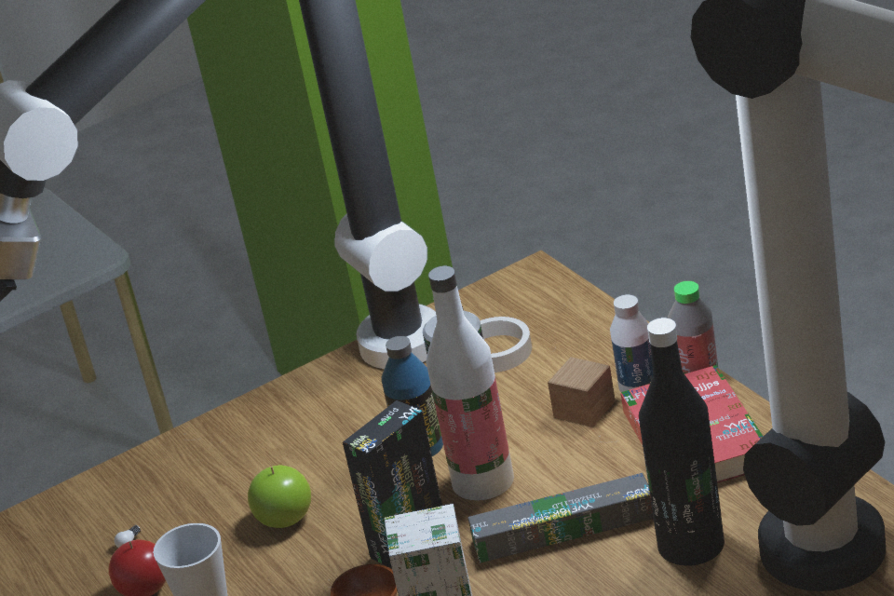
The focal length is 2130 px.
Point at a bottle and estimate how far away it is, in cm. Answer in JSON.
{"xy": [466, 398], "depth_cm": 246.8}
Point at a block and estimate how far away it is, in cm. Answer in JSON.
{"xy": [581, 391], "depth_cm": 260.8}
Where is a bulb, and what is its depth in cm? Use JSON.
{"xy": [127, 535], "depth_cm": 257.7}
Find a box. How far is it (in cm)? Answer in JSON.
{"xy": [390, 471], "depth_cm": 241.2}
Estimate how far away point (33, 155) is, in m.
2.345
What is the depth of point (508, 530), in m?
2.436
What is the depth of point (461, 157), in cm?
494.8
